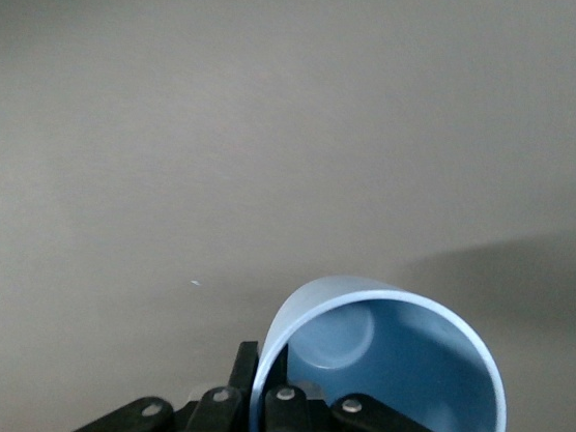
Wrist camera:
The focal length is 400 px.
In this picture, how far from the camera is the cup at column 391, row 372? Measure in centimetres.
~19.1 centimetres
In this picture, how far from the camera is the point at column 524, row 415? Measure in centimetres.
~30.3 centimetres
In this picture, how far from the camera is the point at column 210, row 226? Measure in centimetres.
~37.3 centimetres
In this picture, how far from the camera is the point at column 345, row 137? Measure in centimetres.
~31.4 centimetres
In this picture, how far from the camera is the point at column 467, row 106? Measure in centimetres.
~28.0 centimetres
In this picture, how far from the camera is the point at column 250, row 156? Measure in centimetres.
~34.6 centimetres
